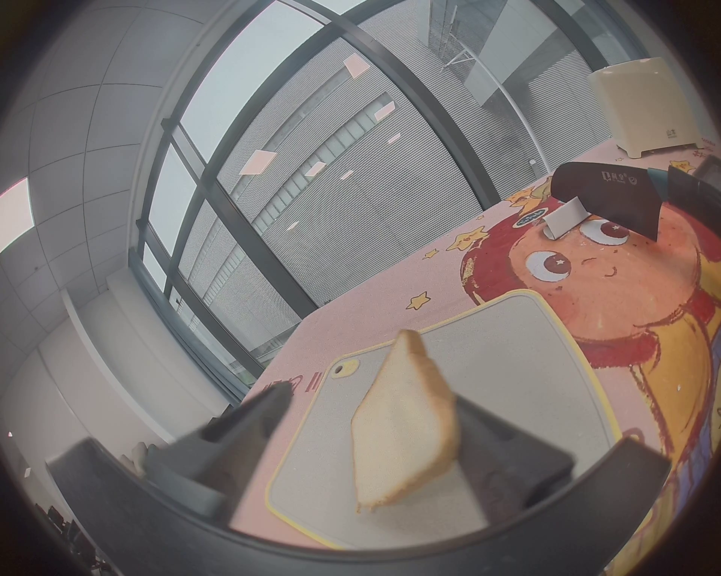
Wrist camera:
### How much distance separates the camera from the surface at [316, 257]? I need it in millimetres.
1422

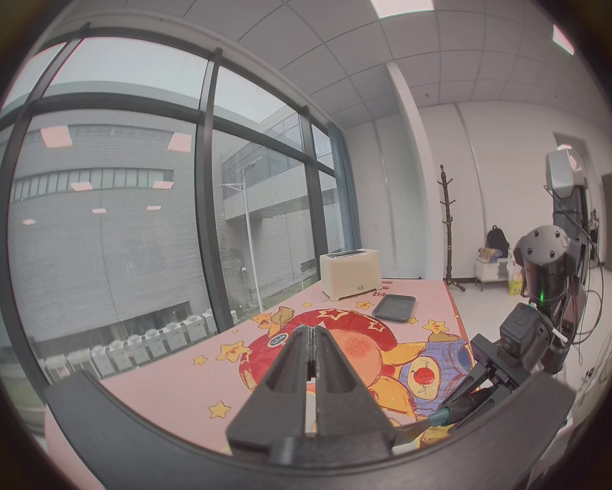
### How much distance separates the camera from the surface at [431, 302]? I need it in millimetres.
438

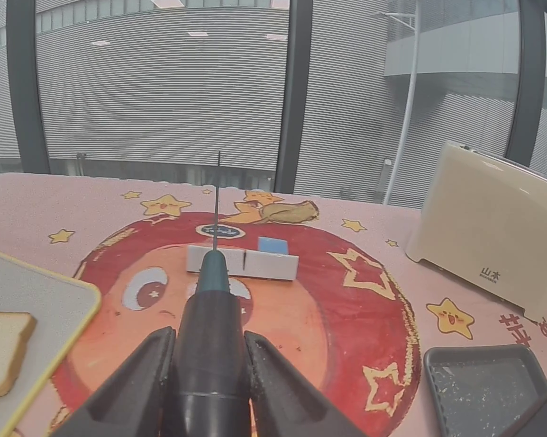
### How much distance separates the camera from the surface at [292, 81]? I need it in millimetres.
944

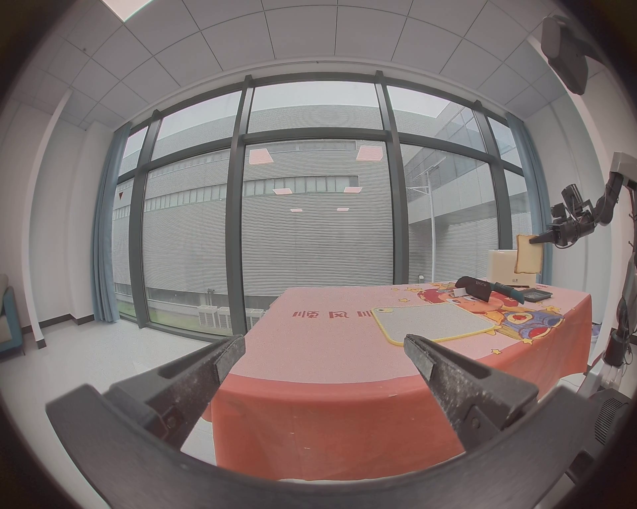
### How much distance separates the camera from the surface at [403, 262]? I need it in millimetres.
1362

